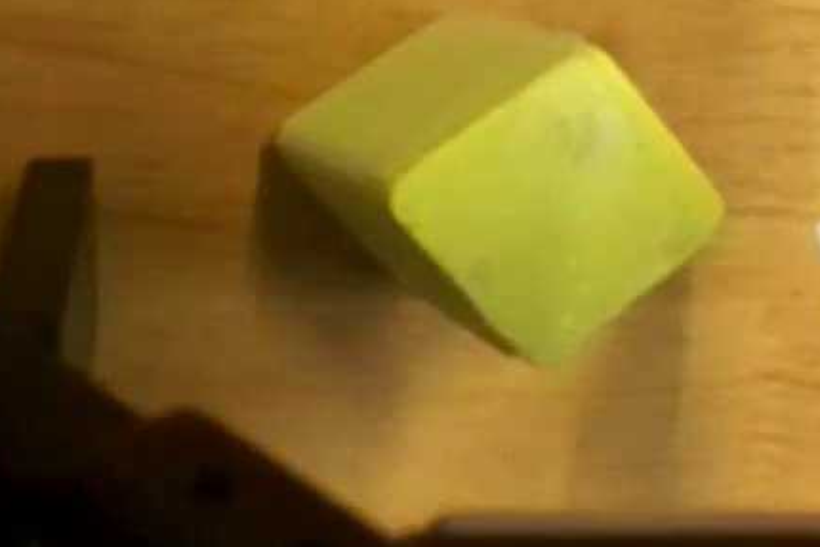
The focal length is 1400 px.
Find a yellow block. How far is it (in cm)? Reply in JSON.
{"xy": [512, 193], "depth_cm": 13.9}
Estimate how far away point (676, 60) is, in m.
0.175
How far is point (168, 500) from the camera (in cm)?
8.9
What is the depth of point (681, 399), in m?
0.182
